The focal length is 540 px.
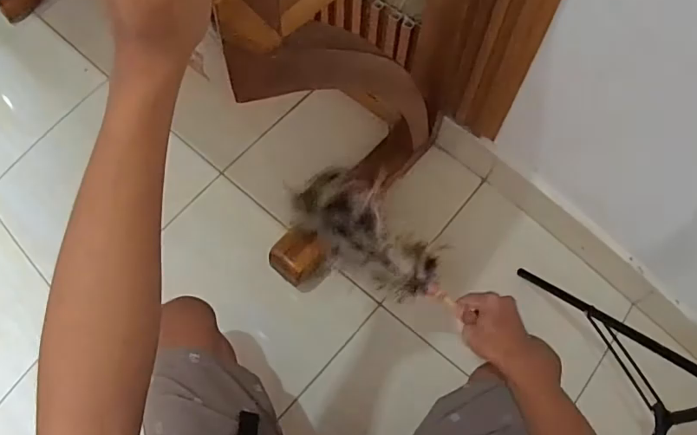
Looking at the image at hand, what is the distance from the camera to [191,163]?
1.032m

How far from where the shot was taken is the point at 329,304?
92.9 cm

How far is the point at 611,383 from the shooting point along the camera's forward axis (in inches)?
35.35

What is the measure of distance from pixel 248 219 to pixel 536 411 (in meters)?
0.645

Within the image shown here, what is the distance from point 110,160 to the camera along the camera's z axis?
11.23 inches

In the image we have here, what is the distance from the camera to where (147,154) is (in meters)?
0.292

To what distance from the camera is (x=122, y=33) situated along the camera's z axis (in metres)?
0.264

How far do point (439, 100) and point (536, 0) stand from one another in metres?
0.305

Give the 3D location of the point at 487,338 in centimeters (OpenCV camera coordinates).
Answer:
(16.3, 14.0, 59.8)

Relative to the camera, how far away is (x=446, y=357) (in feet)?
3.008

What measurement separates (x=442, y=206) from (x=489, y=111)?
0.213 metres

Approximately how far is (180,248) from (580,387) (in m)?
0.807

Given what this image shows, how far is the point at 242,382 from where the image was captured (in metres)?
0.663

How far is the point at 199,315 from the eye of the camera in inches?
27.64

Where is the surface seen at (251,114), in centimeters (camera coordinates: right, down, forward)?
(-19.5, -20.9, 105.3)

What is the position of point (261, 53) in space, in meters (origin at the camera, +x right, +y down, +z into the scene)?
(-0.065, -0.123, 0.381)

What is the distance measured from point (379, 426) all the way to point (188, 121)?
2.293 ft
